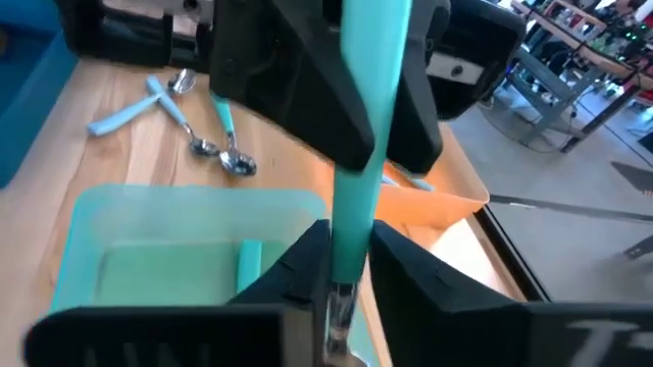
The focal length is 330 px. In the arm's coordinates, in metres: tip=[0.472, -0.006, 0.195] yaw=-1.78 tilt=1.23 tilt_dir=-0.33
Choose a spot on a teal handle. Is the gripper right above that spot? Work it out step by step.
Teal handle: pixel (103, 126)
Spot straight below the gripper: (357, 239)
Offset right in the picture ≈ -0.194 m
Offset up in the picture ≈ 0.222 m
Picture right, in the arm's axes = (cos(yaw), sin(yaw)) = (cos(-1.78), sin(-1.78)) = (-0.208, -0.978)
Picture up, in the arm's axes = (-sin(yaw), cos(yaw)) = (0.978, -0.208)
Move = offset right * picture right + offset up * picture up = -0.194 * (-0.208, -0.978) + 0.222 * (0.978, -0.208) = (0.257, 0.144) m
Goal = tip + move = (0.472, -0.006) + (0.257, 0.144) = (0.729, 0.138) m
Length of the move = sqrt(0.257^2 + 0.144^2) = 0.295 m
Lined up (within 0.02 m)? 0.295 >= 0.02, so no
